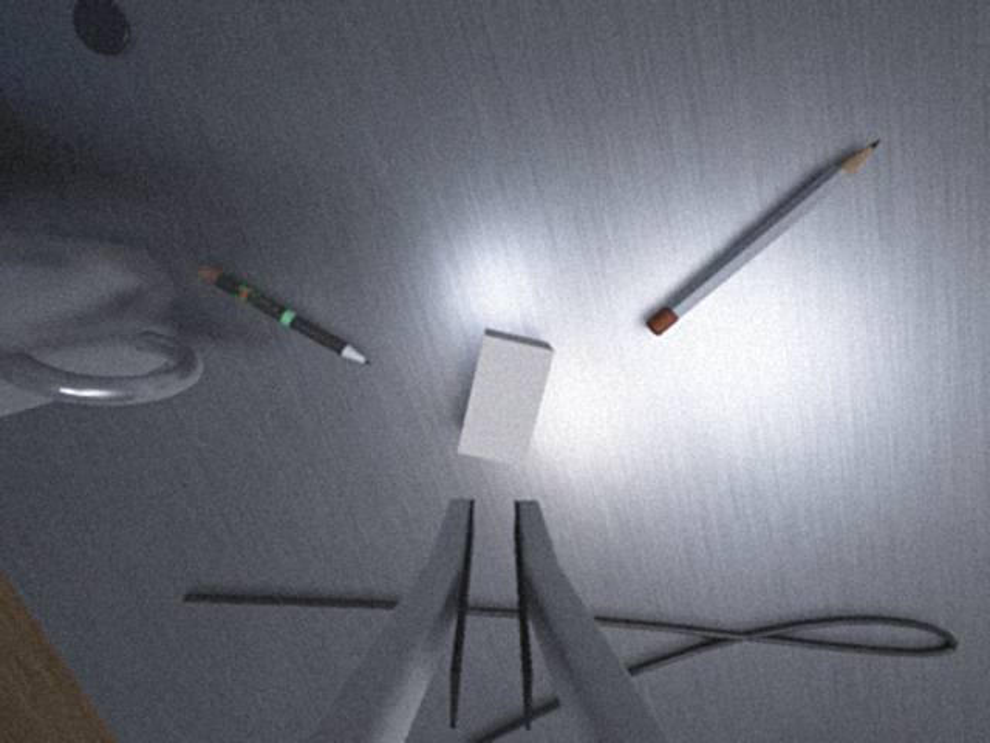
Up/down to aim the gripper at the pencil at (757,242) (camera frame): up
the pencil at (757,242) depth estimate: 18.7 cm
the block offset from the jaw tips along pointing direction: 9.5 cm
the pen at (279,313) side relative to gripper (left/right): left
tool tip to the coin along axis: 11.3 cm
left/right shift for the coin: left 16.6 cm
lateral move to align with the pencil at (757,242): right 11.8 cm
